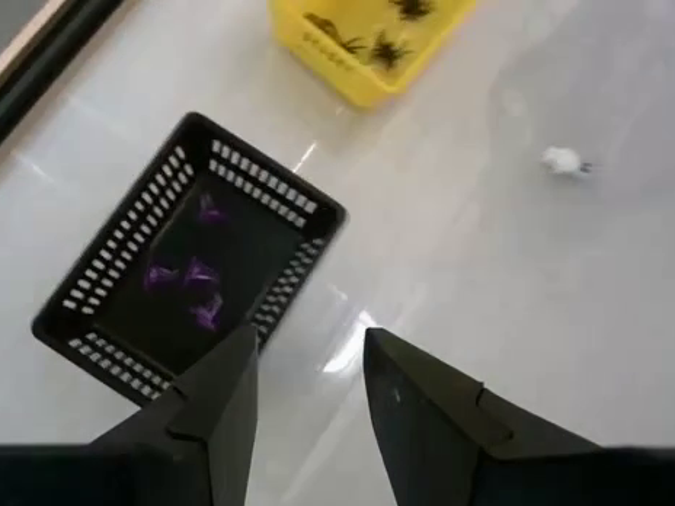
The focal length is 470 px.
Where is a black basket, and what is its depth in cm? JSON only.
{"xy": [194, 268], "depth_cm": 31.1}
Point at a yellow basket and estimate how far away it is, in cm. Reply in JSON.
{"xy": [377, 26], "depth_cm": 34.9}
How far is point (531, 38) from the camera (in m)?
0.366
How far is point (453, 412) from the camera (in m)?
0.067
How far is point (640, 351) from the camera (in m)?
0.335
